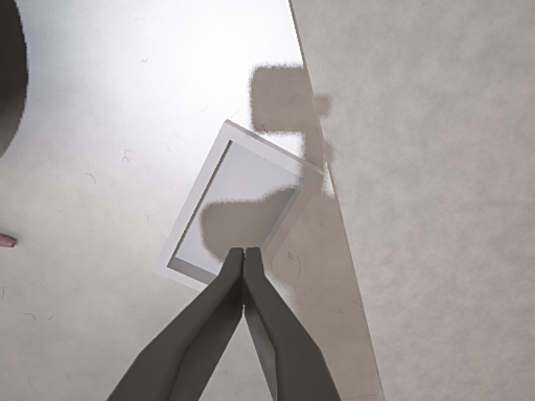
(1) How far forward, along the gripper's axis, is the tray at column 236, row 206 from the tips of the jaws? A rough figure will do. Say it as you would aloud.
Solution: eight centimetres
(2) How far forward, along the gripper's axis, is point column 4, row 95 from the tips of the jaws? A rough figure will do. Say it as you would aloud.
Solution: seven centimetres
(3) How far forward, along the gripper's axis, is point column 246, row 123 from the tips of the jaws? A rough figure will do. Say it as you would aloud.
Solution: eight centimetres
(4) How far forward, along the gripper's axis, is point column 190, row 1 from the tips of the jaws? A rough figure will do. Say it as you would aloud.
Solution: seven centimetres
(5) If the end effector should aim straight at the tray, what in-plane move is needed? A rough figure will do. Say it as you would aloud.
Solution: left by one centimetre; up by zero centimetres
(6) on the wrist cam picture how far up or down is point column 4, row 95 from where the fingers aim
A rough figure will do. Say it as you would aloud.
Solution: up by seven centimetres
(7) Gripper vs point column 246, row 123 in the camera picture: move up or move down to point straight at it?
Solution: up
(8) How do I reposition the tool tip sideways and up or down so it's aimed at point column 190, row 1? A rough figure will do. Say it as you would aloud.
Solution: left by three centimetres; up by twelve centimetres
